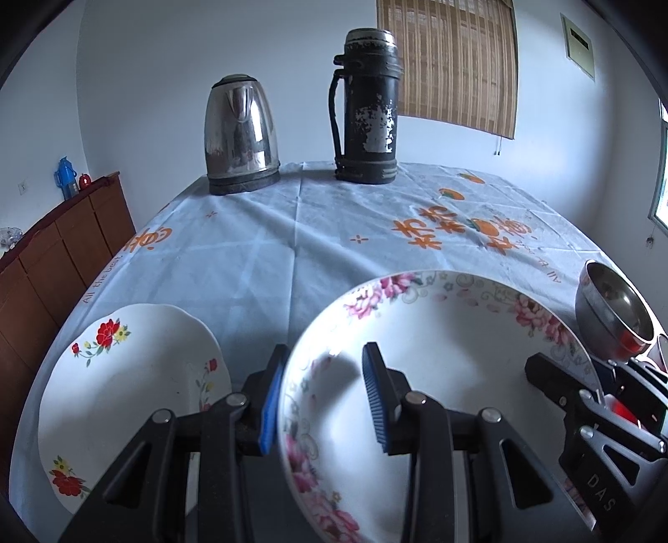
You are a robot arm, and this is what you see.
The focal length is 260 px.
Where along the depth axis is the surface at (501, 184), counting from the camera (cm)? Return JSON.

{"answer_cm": 58.6}

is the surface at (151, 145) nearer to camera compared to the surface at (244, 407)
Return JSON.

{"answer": false}

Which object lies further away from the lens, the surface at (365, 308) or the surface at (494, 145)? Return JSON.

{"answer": "surface at (494, 145)"}

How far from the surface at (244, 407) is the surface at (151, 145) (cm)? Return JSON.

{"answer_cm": 220.6}

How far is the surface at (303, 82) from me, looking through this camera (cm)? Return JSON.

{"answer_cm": 125.1}

